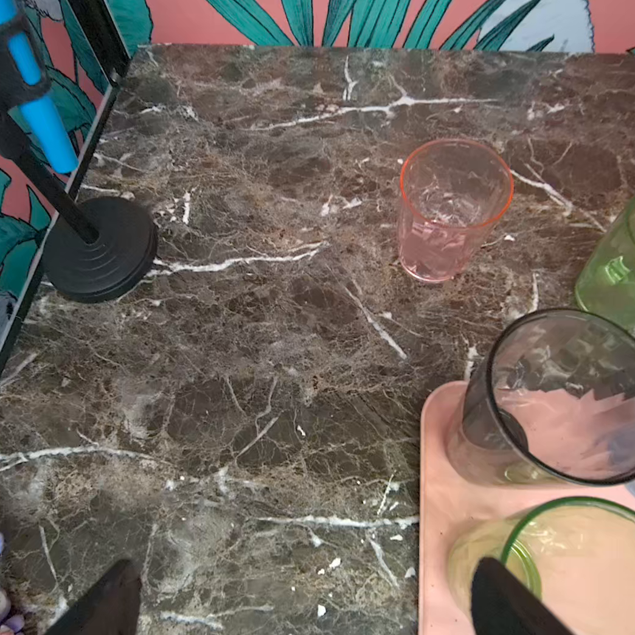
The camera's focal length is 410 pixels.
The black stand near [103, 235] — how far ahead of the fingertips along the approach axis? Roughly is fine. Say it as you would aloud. Thirty-five centimetres
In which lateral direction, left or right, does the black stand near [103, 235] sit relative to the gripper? Left
